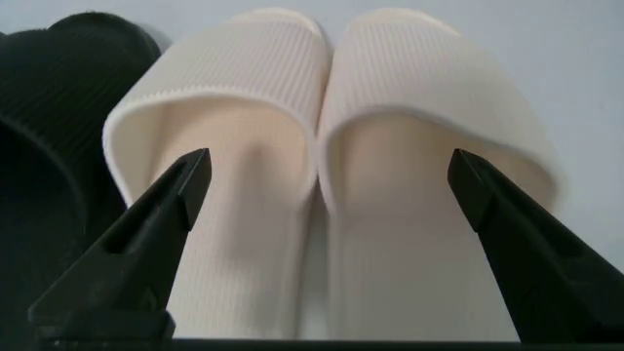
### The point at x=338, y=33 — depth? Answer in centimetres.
17.4cm.

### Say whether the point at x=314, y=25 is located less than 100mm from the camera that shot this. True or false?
False.

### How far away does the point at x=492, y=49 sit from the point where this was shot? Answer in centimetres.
19.1cm.

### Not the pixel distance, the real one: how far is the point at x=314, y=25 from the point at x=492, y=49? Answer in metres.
0.110m.

